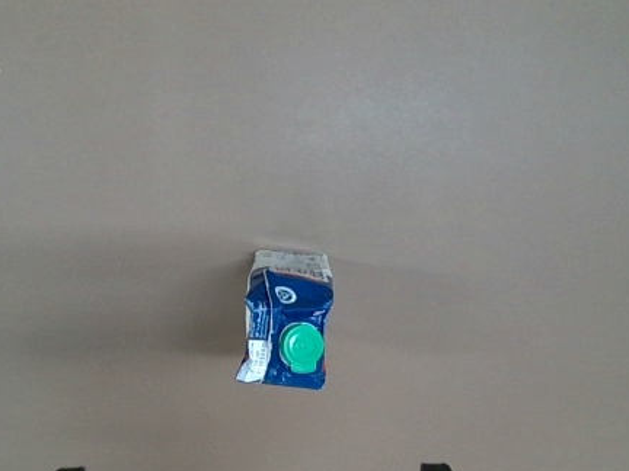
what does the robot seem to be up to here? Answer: Probably approaching an item to pick it up
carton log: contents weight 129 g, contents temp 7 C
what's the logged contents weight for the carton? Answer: 129 g
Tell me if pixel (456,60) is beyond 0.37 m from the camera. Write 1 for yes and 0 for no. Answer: 1
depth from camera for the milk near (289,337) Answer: 0.401 m
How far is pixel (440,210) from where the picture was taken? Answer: 0.602 m
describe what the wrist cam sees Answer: A single carton, mostly dark blue with a white part and a green cap, is on a plain grey-beige surface. Soft shadows fall to either side of it. Two small dark tips poke in at the bottom edge, probably the gripper's fingers.
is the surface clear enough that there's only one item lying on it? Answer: Yes, just one item is on the surface.
